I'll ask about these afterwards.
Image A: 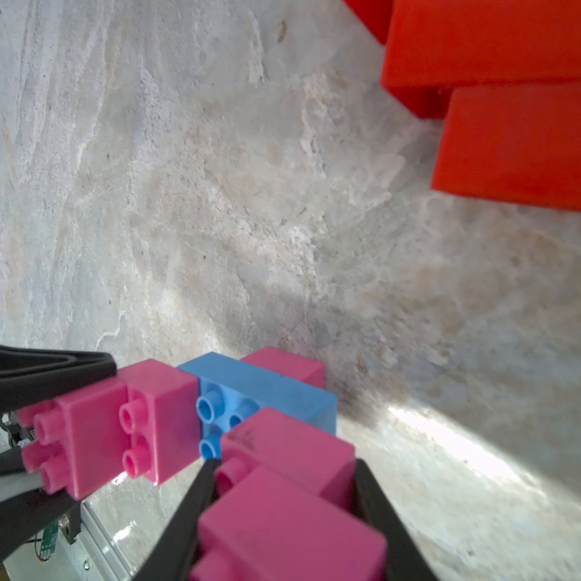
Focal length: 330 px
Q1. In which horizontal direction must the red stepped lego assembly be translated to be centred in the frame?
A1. left

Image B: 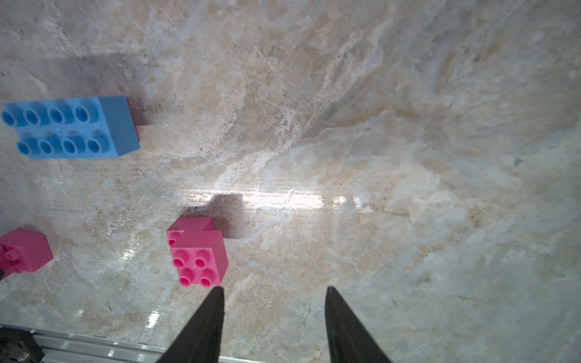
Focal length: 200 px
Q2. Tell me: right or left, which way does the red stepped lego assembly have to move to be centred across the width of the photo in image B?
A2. right

